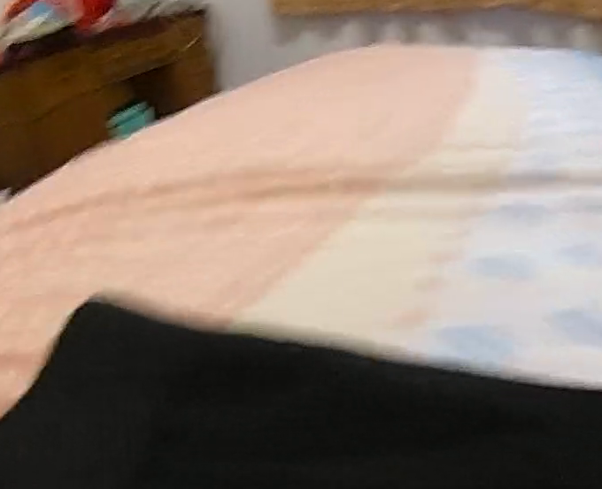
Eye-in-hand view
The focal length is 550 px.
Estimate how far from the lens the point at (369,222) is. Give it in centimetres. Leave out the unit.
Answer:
30.9
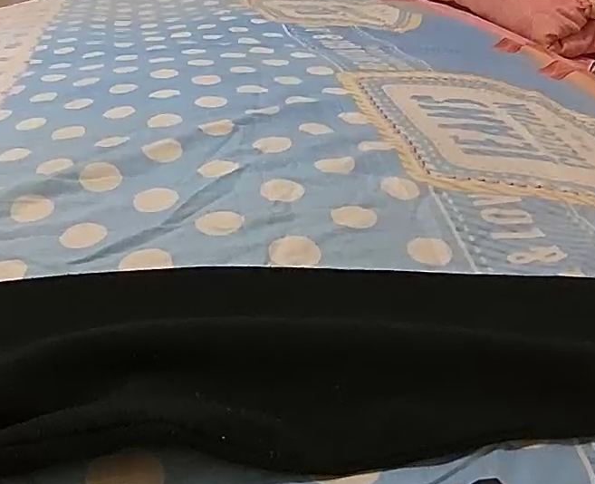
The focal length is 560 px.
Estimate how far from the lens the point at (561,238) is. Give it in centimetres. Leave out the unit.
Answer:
37.4
